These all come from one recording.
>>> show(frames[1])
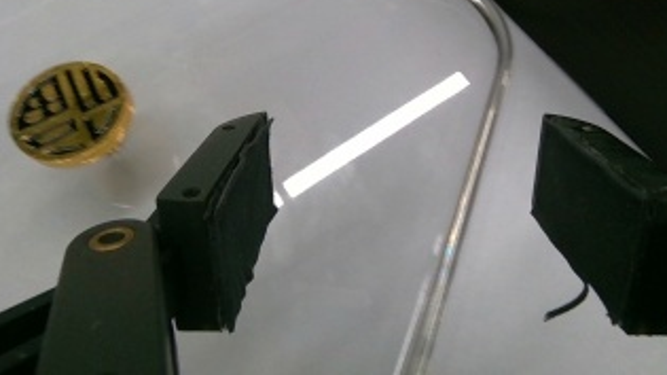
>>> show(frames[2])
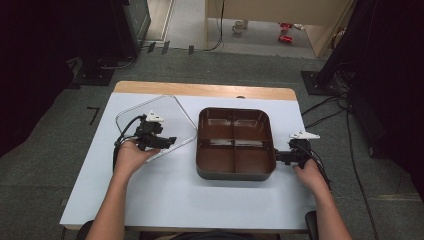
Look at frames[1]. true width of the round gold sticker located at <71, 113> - 1.4 inches
